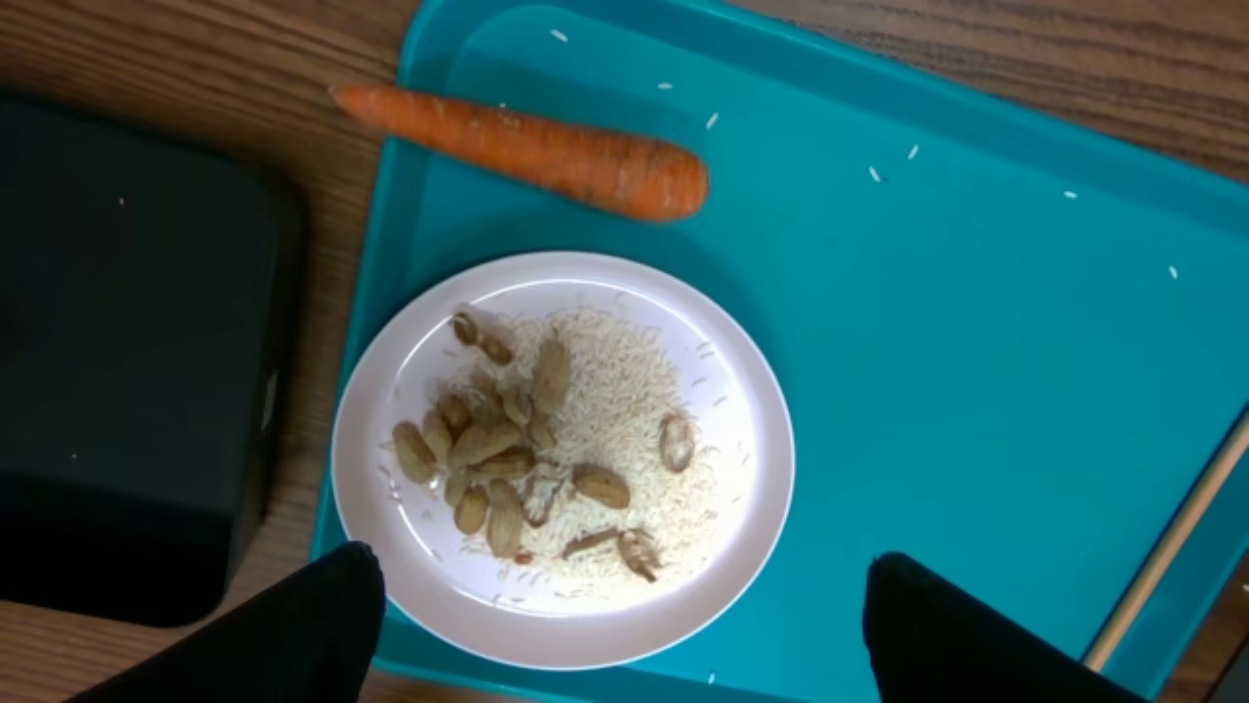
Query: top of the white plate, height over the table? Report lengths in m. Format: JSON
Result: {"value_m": 0.020}
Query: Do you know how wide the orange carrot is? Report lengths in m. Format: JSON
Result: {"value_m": 0.021}
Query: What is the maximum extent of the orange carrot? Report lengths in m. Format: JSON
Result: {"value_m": 0.129}
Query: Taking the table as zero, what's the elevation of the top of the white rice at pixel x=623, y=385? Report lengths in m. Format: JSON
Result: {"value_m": 0.019}
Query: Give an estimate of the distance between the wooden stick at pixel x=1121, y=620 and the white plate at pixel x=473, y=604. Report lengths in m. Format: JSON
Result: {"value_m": 0.321}
